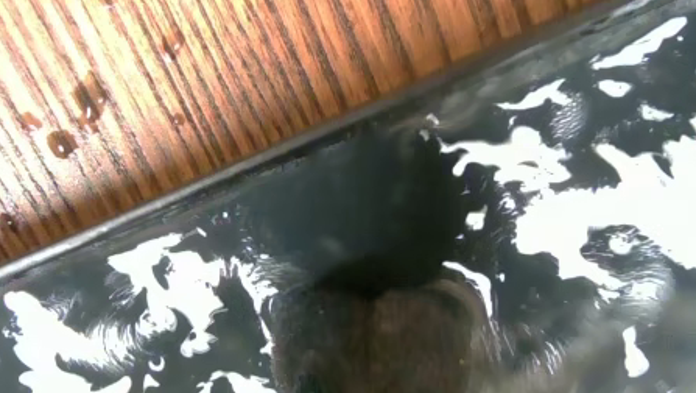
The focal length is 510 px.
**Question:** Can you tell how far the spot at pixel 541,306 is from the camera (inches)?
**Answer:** 3.3

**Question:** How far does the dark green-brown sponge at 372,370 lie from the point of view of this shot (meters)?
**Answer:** 0.076

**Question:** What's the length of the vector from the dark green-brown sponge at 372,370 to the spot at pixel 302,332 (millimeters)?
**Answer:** 14

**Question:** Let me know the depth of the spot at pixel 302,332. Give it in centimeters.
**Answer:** 8.3

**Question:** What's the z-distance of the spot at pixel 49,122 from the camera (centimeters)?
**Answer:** 8.8

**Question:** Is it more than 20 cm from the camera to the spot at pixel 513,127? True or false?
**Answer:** False.

